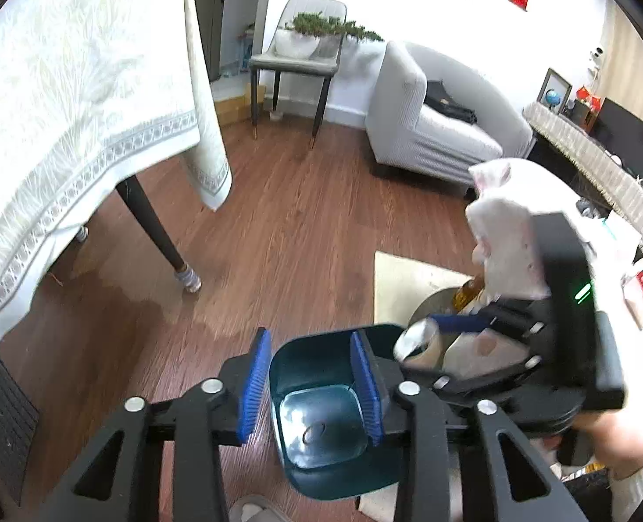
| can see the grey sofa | YES. |
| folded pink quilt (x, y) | Folded pink quilt not found. |
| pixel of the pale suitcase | Pale suitcase not visible. |
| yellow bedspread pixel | No yellow bedspread visible. |
